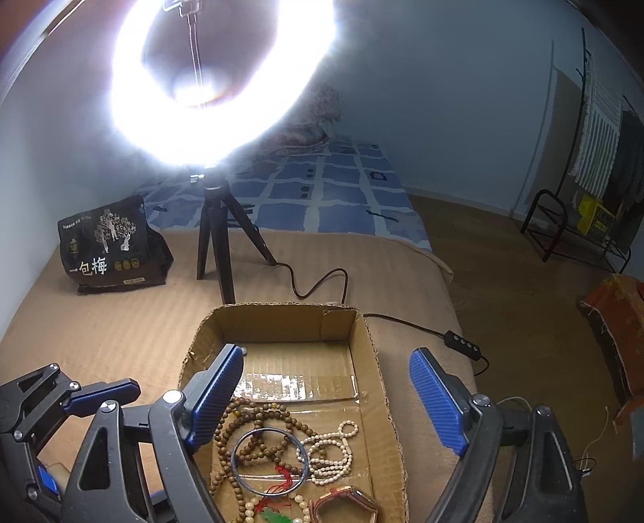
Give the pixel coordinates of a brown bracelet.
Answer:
(346, 503)

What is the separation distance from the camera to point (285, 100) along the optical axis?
16.4 cm

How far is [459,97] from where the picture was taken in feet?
3.33

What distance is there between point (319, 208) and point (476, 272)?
79.8cm

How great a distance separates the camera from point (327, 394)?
0.797 ft

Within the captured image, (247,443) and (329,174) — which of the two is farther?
(329,174)

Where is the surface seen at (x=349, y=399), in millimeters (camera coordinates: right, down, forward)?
(27, 128, 240)

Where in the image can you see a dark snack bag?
(109, 246)

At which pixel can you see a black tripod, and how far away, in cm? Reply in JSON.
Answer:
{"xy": [213, 237], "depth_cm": 27.4}

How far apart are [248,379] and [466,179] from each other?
5.731ft

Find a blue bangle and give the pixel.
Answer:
(271, 461)

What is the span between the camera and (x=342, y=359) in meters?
0.28

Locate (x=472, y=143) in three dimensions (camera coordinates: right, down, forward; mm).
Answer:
(960, -880, 1204)

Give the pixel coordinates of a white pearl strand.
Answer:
(330, 451)

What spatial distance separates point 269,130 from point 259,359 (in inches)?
35.87

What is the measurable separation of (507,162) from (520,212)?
437mm

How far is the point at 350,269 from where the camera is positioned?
1.319 ft

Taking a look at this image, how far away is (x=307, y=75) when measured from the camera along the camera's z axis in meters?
0.14

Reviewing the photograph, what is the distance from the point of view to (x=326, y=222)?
0.53m

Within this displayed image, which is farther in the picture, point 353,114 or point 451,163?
point 451,163

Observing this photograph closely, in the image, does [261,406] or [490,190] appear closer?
[261,406]

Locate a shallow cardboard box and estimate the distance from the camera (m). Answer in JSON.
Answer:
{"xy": [282, 322], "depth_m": 0.269}

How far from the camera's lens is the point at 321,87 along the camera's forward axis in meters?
0.78
